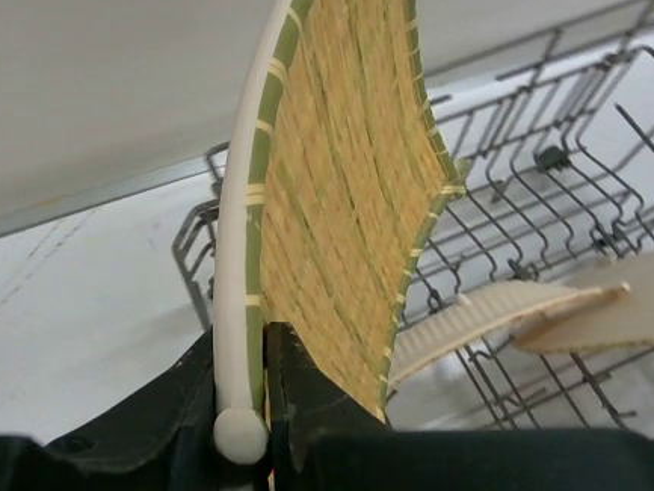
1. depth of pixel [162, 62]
54.0 cm
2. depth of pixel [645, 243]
64.8 cm
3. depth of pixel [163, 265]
59.7 cm
